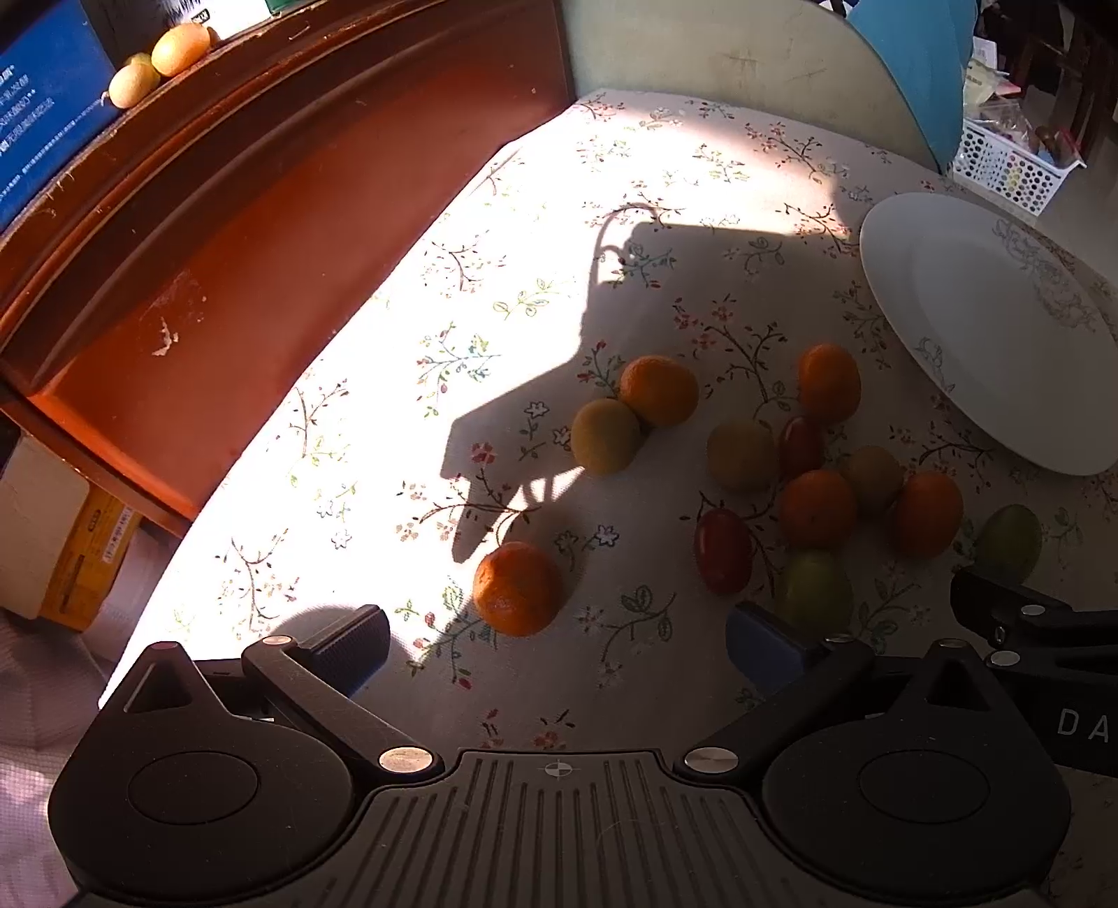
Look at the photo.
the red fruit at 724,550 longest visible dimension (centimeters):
3.0
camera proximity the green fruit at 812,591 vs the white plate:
green fruit
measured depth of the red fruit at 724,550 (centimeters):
17.2
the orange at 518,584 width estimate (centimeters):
3.1
